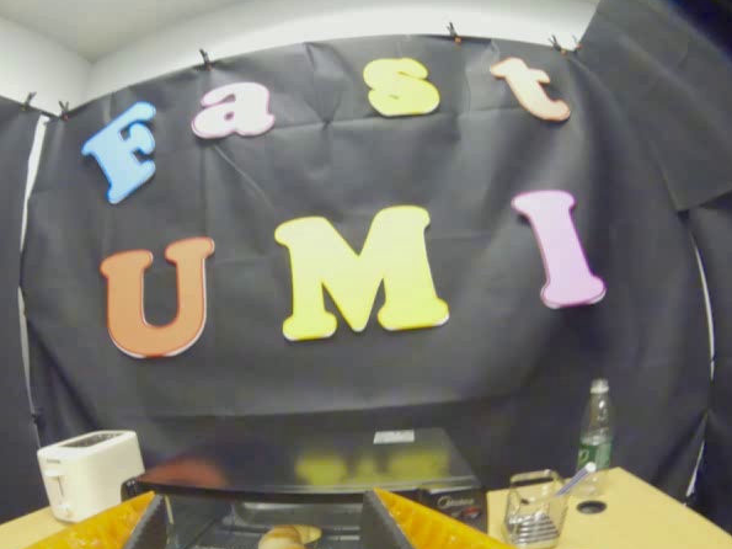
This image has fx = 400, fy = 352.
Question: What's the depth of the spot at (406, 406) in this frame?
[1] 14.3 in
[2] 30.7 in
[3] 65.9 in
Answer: [2]

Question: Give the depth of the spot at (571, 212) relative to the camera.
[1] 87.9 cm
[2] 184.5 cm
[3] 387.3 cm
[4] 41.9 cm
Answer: [1]

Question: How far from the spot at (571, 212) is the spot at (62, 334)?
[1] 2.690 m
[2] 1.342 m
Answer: [2]

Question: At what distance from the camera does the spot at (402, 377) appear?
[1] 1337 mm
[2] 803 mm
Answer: [2]

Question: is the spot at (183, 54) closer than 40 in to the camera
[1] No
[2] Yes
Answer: [1]

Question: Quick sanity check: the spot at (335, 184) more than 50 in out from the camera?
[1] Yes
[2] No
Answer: [2]

